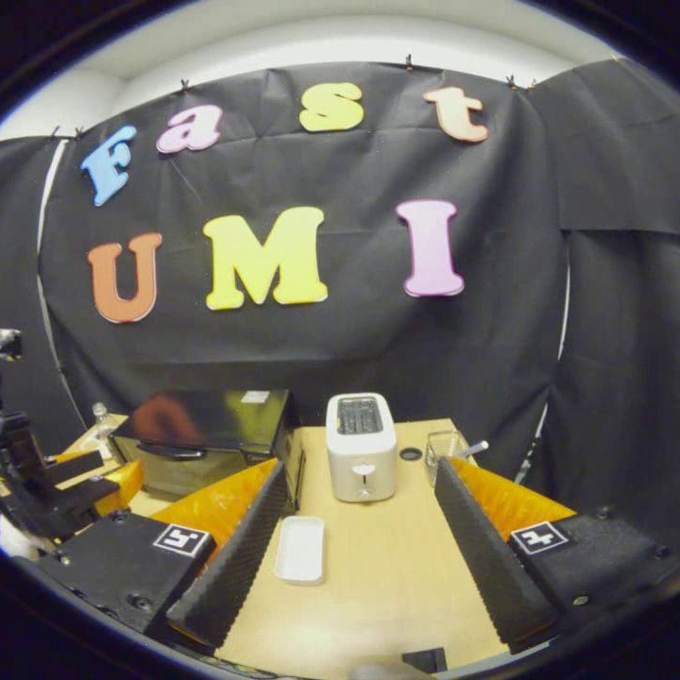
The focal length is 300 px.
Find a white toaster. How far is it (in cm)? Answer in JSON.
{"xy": [360, 458], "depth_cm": 47.1}
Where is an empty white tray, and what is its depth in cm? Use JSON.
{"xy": [300, 550], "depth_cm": 38.3}
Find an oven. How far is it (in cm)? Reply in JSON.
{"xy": [204, 436], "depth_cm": 45.0}
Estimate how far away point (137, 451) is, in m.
0.435
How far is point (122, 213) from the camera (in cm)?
70.9
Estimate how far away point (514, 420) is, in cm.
90.9
